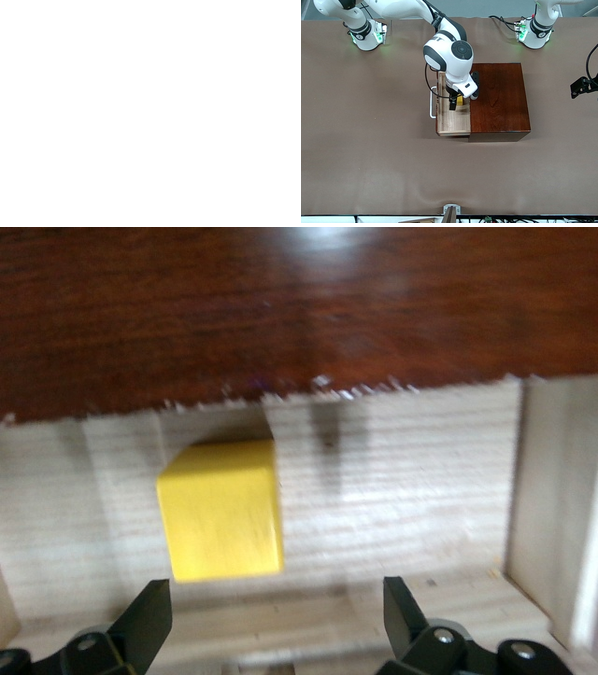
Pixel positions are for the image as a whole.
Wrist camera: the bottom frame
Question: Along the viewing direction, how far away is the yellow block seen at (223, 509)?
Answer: about 15.2 centimeters

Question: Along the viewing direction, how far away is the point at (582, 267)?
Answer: about 11.0 centimeters

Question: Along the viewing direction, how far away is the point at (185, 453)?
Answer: about 18.5 centimeters

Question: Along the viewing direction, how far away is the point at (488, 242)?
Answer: about 10.6 centimeters

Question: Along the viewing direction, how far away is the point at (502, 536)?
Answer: about 22.2 centimeters

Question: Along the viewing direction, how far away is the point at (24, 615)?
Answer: about 21.6 centimeters

